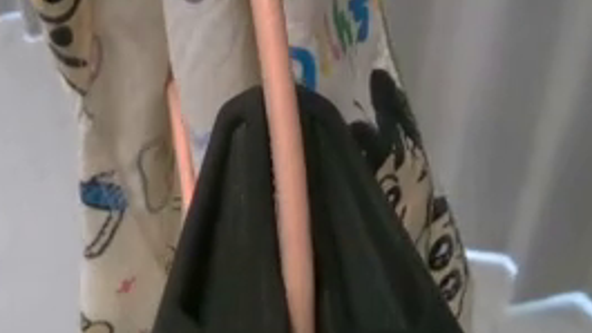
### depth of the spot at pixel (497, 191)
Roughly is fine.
148 centimeters

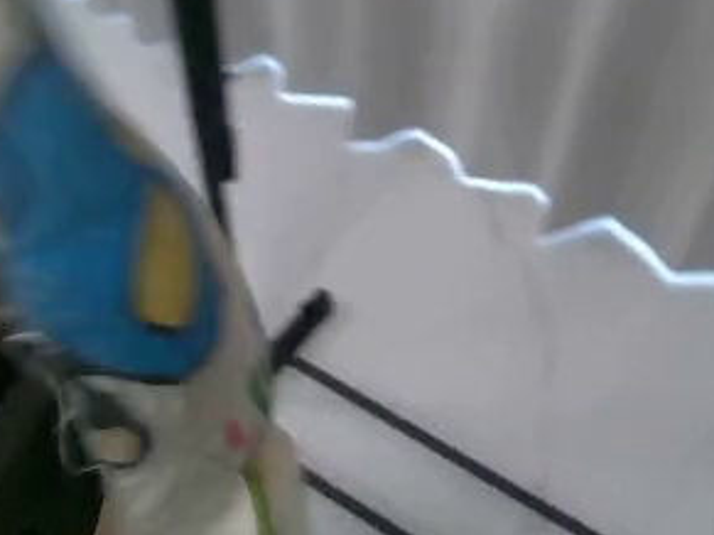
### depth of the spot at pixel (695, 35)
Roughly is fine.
108 centimeters

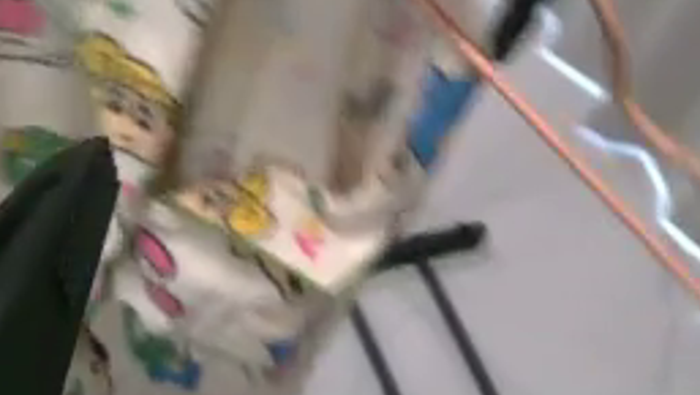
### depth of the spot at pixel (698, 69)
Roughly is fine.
151 centimeters

